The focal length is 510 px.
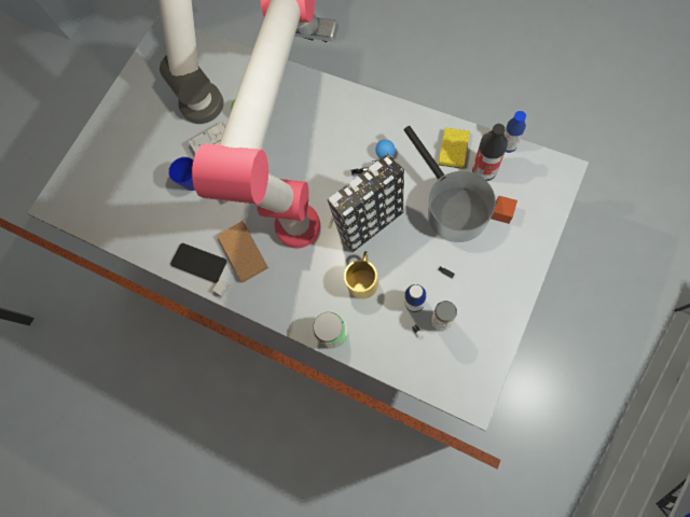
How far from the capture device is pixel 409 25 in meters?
2.405

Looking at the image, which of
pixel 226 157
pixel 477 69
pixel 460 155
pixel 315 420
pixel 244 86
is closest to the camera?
pixel 226 157

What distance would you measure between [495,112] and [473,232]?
1.123 m

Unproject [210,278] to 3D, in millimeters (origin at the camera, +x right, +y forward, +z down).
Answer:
(-374, 1416, 56)

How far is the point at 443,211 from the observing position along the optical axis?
4.615ft

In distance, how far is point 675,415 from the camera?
5.005 feet

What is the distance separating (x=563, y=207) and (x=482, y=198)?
0.216m

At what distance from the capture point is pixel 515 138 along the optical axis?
136.7 centimetres

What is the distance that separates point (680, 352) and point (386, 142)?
4.034 feet

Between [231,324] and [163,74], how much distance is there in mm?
1003

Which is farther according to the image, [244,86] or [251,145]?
[244,86]

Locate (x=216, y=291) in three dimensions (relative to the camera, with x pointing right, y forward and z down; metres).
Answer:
(-0.352, 1.388, 0.090)

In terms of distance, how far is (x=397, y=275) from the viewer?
1.371 m

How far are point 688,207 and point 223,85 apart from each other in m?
1.820

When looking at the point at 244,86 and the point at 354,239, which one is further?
the point at 354,239

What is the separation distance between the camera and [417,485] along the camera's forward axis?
1814mm

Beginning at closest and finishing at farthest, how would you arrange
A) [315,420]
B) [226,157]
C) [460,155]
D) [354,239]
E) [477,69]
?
1. [226,157]
2. [354,239]
3. [460,155]
4. [315,420]
5. [477,69]

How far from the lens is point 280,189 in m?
1.093

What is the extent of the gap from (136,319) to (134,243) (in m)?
0.740

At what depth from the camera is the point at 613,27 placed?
228.5cm

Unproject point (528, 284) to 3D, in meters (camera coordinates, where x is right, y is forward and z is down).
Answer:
(0.480, 1.327, 0.069)

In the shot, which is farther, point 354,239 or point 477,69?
point 477,69

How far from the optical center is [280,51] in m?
1.060
